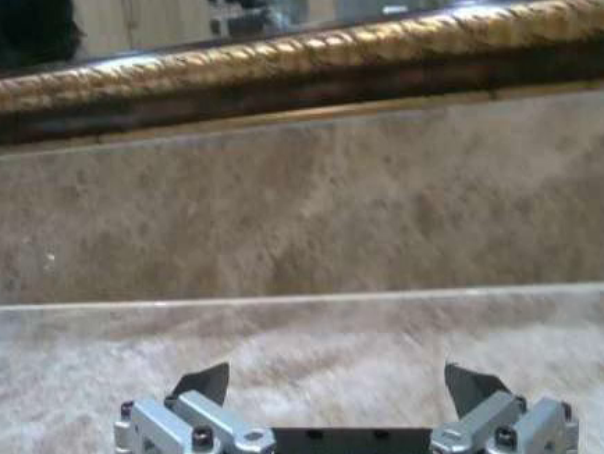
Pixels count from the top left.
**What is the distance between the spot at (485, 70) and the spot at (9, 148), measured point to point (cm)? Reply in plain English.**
I get 44.1 cm.

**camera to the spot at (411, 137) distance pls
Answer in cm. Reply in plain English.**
The spot at (411, 137) sits about 37.1 cm away.

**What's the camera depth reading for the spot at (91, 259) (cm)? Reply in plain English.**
45.6 cm or so.

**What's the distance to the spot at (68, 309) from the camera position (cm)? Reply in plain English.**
Around 46.8 cm.

